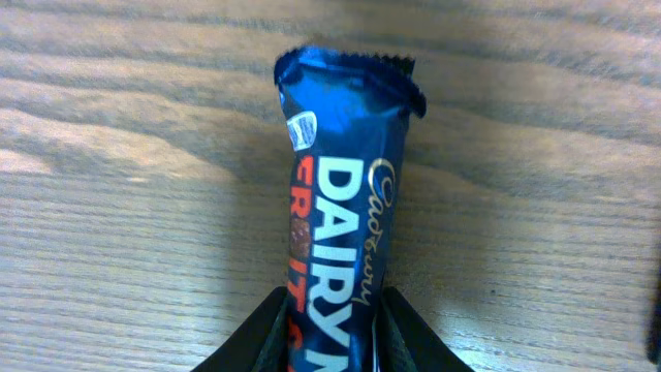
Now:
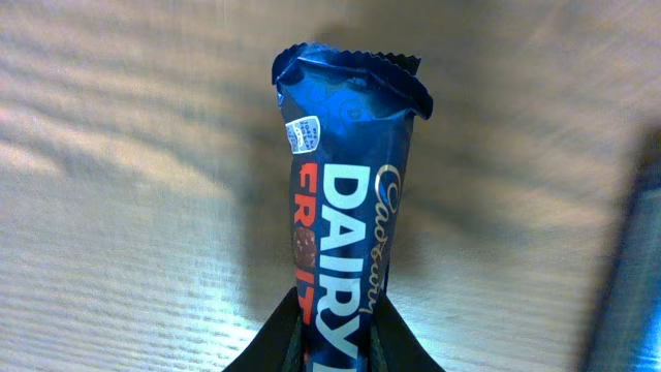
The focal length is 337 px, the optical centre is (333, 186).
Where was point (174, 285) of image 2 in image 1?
[174, 283]
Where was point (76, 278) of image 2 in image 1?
[73, 282]
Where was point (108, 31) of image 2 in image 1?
[97, 25]
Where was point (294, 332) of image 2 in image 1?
on the gripper
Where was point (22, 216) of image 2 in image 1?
[14, 220]
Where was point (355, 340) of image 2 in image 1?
moved
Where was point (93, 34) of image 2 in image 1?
[82, 29]
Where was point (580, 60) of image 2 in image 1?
out of view
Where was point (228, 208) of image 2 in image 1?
[228, 198]
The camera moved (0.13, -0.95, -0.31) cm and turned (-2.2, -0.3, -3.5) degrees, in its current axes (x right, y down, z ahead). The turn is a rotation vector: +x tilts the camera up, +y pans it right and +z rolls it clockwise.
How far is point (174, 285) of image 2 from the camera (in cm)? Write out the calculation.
Same point in image 1: (174, 283)
Lens distortion: small
Corrected for the turn = (174, 283) rotated by (2.2, 0.3, 3.5) degrees = (173, 259)
Parallax in y = 259 - 285 = -26 px
Pixels from centre = 259 - 186 = 73 px
Depth = (focal length · move down - pixels from centre · move ahead) / parallax = (337 · (-0.95) - 73 · (-0.31)) / (-26) = (-320.15 - (-22.63)) / (-26) = -297.52 / (-26) = 11.4 cm
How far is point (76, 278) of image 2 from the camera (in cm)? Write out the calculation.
Same point in image 1: (73, 282)
Lens distortion: small
Corrected for the turn = (73, 282) rotated by (2.2, 0.3, 3.5) degrees = (73, 252)
Parallax in y = 252 - 278 = -26 px
Pixels from centre = 252 - 186 = 66 px
Depth = (focal length · move down - pixels from centre · move ahead) / parallax = (337 · (-0.95) - 66 · (-0.31)) / (-26) = (-320.15 - (-20.46)) / (-26) = -299.69 / (-26) = 11.5 cm
